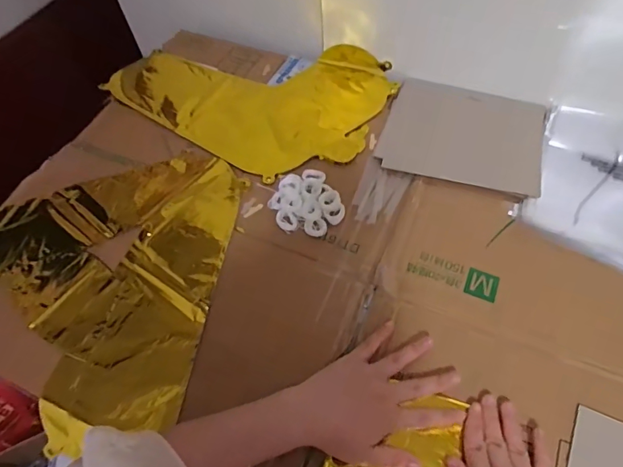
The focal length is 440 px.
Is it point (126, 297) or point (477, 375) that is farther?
point (126, 297)

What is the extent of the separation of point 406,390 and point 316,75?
19.12 inches

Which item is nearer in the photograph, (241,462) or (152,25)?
(241,462)

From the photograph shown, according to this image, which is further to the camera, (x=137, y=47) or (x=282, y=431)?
(x=137, y=47)

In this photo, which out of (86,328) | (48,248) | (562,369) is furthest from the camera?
(48,248)

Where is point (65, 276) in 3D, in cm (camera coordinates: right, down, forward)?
(-28.7, 5.0, 51.3)

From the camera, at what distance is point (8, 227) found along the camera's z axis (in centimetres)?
55.8

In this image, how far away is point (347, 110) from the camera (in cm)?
63.9

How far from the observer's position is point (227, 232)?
52.7 centimetres

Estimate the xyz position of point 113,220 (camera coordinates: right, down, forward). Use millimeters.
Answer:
(-244, -16, 541)

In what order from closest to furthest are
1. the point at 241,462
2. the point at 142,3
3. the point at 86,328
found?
the point at 241,462, the point at 86,328, the point at 142,3

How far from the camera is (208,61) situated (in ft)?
2.383

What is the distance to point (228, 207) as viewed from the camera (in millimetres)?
545

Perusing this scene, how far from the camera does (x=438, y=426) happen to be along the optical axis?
1.329 feet

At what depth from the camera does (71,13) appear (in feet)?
2.744

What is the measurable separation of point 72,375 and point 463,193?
19.05 inches

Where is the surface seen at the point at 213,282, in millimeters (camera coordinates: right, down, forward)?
(-110, 55, 495)

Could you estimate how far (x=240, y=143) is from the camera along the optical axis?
23.78 inches

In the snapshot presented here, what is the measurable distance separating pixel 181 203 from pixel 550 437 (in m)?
0.469

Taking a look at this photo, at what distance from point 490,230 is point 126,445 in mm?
429

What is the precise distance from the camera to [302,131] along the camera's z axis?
2.030 feet

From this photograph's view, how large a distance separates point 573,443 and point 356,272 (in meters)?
0.256

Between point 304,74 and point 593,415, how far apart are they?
1.876 ft
